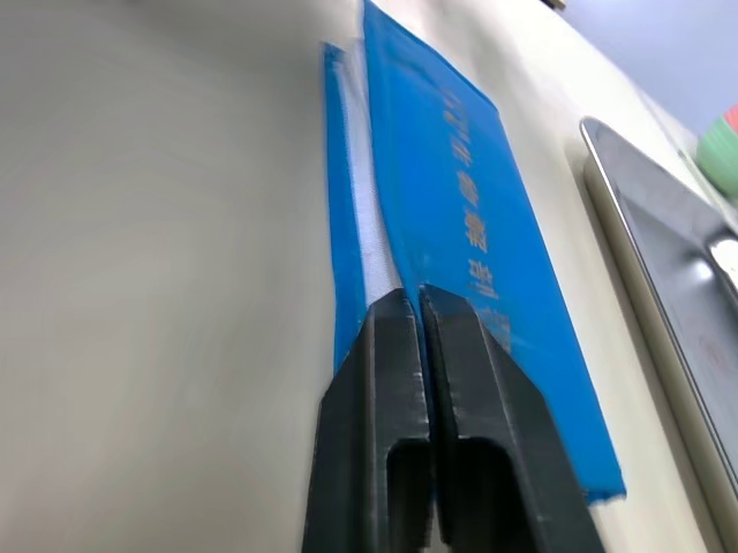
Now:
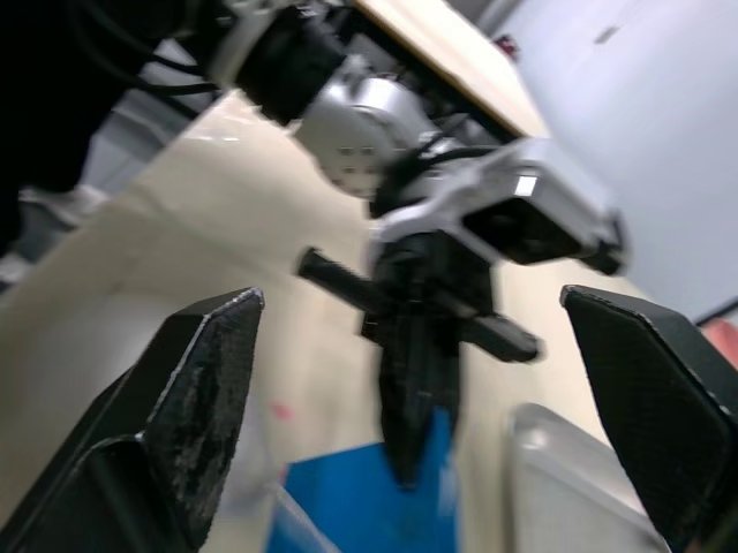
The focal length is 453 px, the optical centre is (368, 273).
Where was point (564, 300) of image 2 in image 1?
on the gripper
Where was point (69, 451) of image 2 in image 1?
on the gripper
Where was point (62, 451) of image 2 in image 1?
on the gripper
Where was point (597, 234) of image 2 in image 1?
out of view
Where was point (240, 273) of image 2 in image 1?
out of view
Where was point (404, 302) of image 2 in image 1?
out of view
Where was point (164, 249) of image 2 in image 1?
out of view
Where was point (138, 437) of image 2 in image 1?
on the gripper
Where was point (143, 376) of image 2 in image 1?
on the gripper
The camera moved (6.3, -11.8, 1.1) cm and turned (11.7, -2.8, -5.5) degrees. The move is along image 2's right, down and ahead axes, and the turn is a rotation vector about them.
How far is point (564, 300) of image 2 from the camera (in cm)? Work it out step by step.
Match in image 1: it moves with the camera, so can't triangulate
Depth ~ 10.2 cm
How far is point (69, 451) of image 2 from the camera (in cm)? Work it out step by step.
Match in image 1: it moves with the camera, so can't triangulate
Depth ~ 5.6 cm
